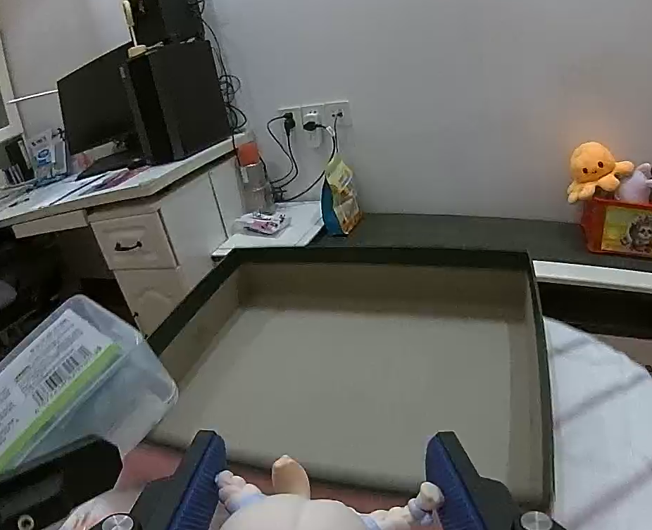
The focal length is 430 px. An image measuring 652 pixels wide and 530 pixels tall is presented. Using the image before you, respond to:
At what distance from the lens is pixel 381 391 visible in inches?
11.40

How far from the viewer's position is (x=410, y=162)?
1.32m

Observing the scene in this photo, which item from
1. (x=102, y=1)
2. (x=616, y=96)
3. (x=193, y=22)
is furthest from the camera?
(x=102, y=1)

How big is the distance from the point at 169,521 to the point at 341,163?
53.17 inches

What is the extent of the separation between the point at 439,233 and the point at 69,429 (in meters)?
1.21

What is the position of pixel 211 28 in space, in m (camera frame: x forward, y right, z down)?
(1.315, -0.385, -0.836)

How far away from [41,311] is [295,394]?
1803mm

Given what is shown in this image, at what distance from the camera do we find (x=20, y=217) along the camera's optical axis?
132.0 centimetres

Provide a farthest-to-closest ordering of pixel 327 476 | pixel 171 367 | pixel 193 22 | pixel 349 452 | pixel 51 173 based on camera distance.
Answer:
pixel 51 173 → pixel 193 22 → pixel 171 367 → pixel 349 452 → pixel 327 476

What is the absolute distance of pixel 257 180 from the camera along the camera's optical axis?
1407 mm

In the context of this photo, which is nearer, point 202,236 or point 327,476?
point 327,476

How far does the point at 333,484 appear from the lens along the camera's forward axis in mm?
176

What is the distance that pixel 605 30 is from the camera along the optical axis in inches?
35.45

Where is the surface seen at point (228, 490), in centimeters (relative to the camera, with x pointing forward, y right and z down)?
(9.2, -2.4, 5.3)

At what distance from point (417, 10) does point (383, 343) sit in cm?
112.4

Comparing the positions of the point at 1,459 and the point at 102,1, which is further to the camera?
the point at 102,1

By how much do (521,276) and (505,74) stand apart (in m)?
1.01

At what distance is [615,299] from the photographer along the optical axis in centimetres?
91.7

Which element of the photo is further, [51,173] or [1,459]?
[51,173]

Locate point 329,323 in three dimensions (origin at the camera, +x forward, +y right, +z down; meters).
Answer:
(0.372, 0.003, 0.050)

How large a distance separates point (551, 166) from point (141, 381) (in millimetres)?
1302

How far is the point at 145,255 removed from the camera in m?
1.16

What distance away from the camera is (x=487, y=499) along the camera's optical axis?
0.08m
